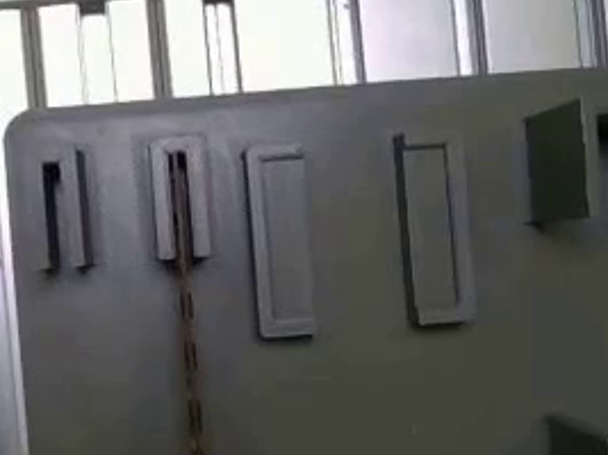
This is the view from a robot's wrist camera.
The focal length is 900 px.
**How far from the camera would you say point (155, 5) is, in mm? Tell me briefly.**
285 mm, roughly.

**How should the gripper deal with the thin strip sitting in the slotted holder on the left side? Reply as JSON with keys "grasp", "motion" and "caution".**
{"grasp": "pinch the thin strip lightly across its narrow thickness, below the holder", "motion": "slide it out along the slot, away from the closed end of the holder", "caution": "keep it aligned with the slot and avoid bending or twisting it"}

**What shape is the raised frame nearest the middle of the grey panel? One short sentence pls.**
It's a tall, narrow rectangle with a raised border.

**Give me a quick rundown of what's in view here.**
A dark grey panel with rounded corners fills most of the view, with a row of raised slots and rectangular frames near its top edge. A thin brownish strip sits in one slot on the left, and a dark flat piece sticks out at the right. Behind the panel is a bright background with vertical bars.

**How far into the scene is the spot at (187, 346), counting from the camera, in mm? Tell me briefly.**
Around 271 mm.

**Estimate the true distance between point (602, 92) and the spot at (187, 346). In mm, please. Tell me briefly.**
152 mm

